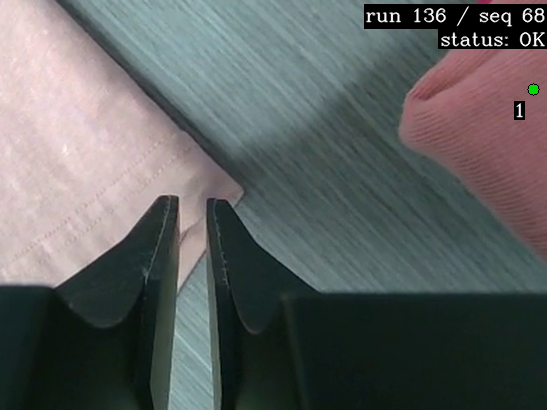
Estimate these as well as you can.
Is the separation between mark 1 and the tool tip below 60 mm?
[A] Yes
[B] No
B
